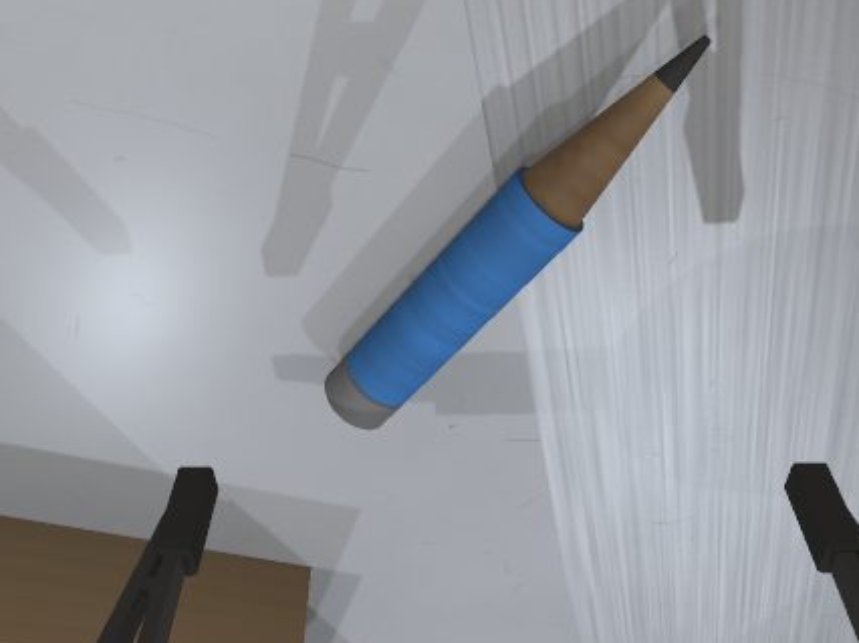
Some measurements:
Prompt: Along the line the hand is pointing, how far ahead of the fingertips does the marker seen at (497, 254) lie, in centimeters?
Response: Approximately 1.8 cm.

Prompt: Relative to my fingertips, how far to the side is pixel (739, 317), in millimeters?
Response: Right by 50 mm.

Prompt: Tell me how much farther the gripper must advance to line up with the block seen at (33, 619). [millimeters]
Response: Approximately 6 mm.

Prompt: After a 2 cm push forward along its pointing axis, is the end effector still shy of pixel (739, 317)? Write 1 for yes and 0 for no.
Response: 1

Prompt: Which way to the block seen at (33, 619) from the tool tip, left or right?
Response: Left.

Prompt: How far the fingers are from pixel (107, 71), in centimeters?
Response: Approximately 9.5 cm.

